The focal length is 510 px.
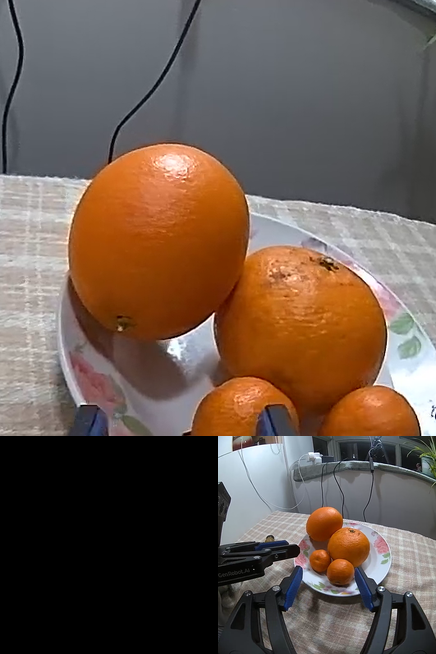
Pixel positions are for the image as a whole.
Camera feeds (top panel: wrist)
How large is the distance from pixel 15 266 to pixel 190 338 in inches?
3.59

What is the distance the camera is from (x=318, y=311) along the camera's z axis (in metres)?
0.177

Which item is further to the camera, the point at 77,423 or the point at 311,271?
the point at 311,271

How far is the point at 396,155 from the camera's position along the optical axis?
639 millimetres

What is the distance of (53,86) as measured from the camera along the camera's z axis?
0.447m

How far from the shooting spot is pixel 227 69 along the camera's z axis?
0.495m

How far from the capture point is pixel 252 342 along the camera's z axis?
177 mm

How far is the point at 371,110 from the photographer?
1.902 feet

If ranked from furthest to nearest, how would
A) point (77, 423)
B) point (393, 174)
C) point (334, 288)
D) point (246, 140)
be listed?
point (393, 174) > point (246, 140) > point (334, 288) > point (77, 423)

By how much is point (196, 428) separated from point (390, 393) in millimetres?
72

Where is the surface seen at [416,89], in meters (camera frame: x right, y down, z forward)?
(0.246, -0.165, 0.581)

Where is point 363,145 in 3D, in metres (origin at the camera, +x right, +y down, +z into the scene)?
(0.181, -0.093, 0.611)

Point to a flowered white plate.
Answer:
[144, 430]

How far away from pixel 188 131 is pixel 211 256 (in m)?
0.372

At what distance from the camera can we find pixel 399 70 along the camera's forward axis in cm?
55.5

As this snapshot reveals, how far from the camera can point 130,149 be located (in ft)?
1.694

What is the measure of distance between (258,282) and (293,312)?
0.019 m

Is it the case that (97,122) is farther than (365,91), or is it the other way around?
(365,91)
